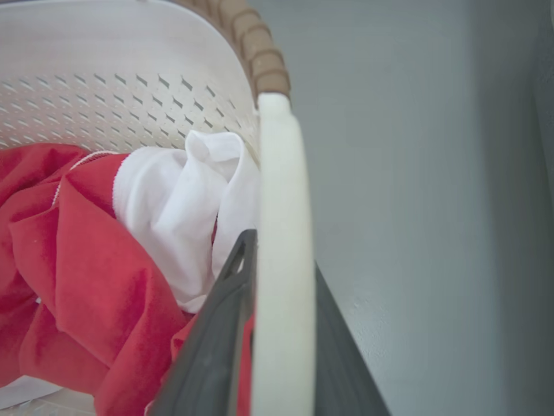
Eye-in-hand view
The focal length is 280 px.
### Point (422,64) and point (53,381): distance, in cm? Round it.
Roughly 33 cm in a straight line.

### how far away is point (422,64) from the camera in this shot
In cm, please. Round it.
22 cm or so.

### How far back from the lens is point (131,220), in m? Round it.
Roughly 0.16 m from the viewpoint.

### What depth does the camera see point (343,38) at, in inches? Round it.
Roughly 9 in from the viewpoint.

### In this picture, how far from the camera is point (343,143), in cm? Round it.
Approximately 22 cm.

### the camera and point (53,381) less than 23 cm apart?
Yes

